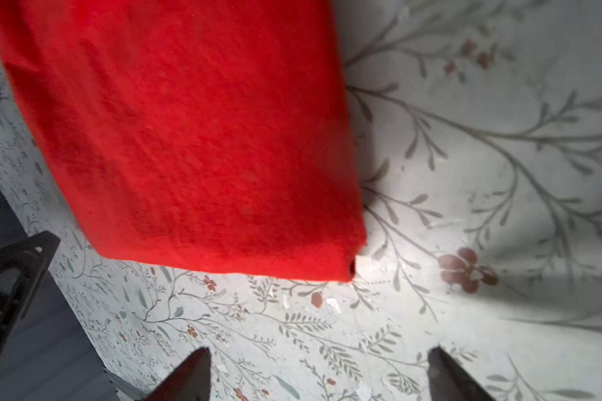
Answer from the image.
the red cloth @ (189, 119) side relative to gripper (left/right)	Left.
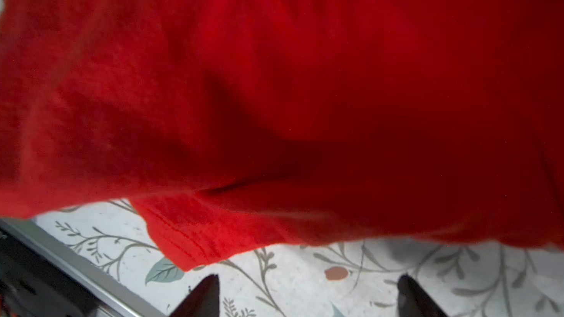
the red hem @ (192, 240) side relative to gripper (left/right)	Left.
